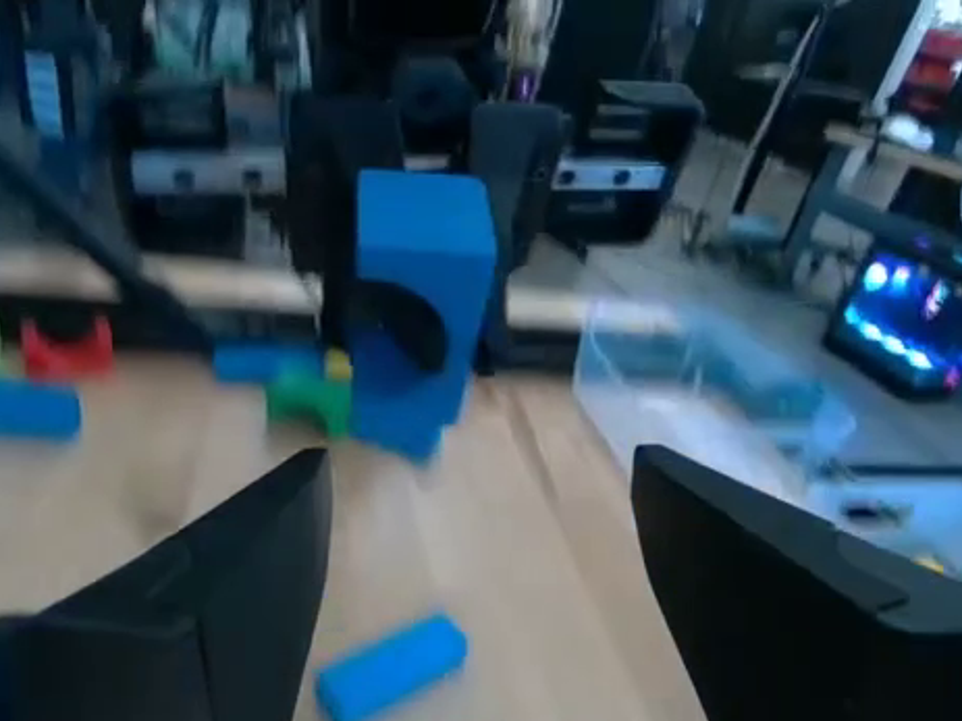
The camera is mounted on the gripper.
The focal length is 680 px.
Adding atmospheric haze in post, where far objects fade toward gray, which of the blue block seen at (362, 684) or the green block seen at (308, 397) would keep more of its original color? The blue block
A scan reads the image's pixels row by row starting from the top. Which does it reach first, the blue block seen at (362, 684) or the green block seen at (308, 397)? The green block
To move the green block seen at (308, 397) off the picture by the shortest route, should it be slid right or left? Left
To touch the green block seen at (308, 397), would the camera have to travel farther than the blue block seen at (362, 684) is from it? Yes
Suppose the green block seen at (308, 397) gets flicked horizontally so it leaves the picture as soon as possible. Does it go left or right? Left
